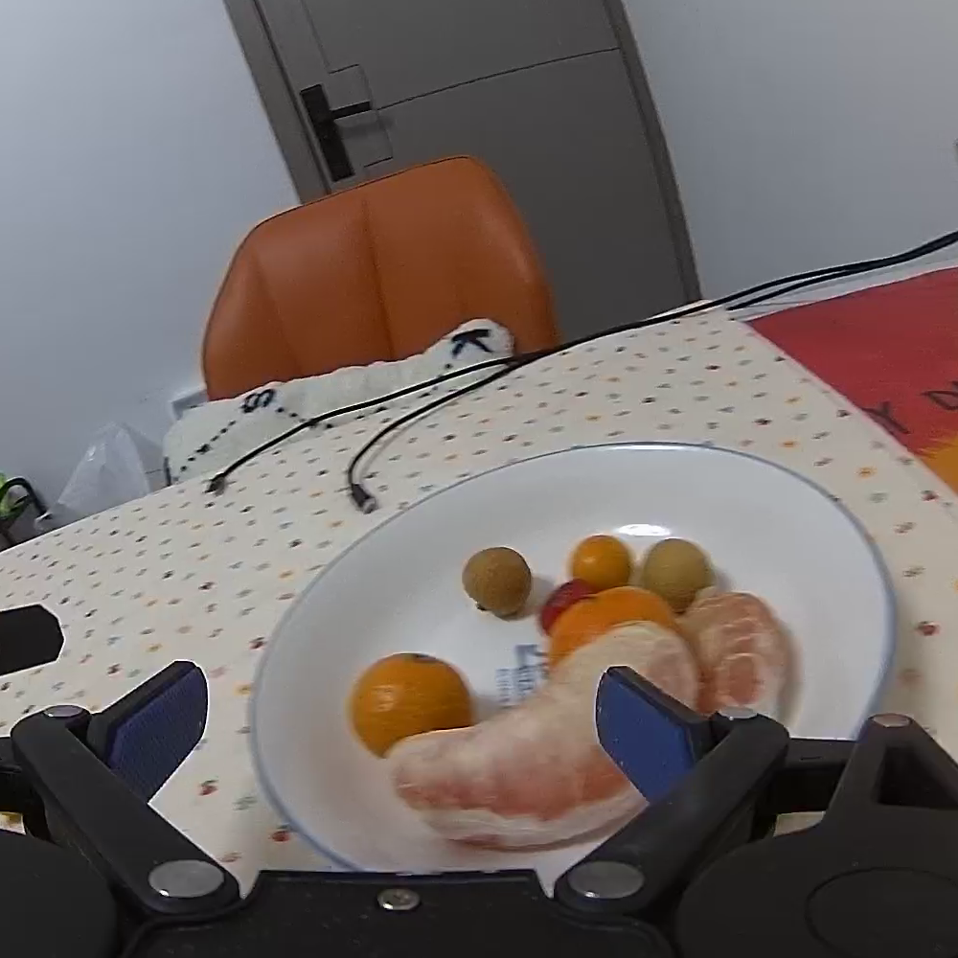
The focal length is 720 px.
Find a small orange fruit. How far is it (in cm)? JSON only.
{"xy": [406, 693], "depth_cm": 20.9}
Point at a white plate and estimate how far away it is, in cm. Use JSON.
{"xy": [773, 537], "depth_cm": 22.4}
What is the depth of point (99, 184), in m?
1.506
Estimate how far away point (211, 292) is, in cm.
164.9
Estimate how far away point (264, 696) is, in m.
0.228
